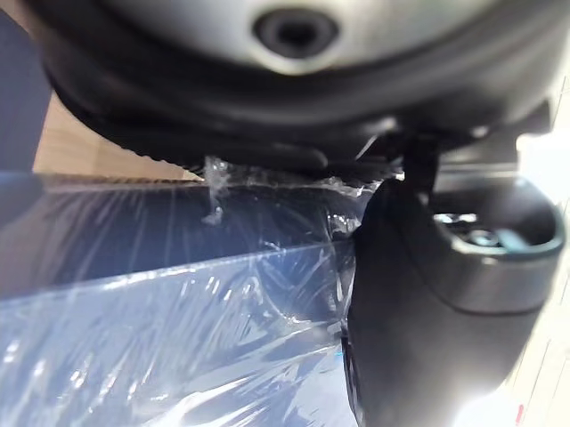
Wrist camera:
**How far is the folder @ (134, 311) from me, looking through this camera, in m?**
0.056m

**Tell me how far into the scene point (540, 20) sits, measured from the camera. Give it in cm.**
3.6cm

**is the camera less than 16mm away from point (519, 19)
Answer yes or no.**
no

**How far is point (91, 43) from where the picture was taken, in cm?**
4.2cm

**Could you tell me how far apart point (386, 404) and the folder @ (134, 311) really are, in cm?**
6.2cm

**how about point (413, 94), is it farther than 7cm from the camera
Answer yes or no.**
no

